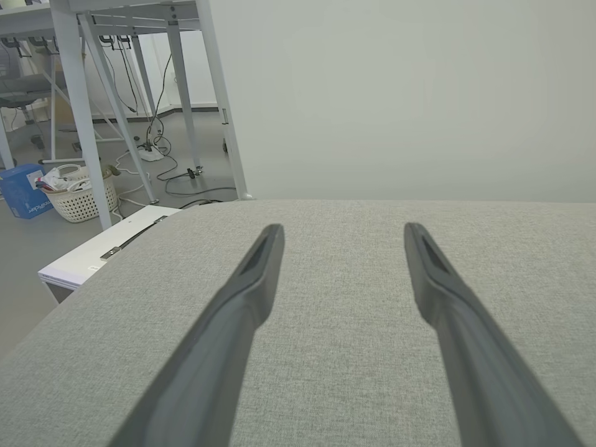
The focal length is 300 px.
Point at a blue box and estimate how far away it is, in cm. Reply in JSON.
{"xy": [25, 198], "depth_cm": 128.8}
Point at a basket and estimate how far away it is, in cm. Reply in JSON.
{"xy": [73, 203], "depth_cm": 120.9}
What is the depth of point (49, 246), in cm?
113.7
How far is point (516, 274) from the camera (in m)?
0.297
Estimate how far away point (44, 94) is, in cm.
197.1
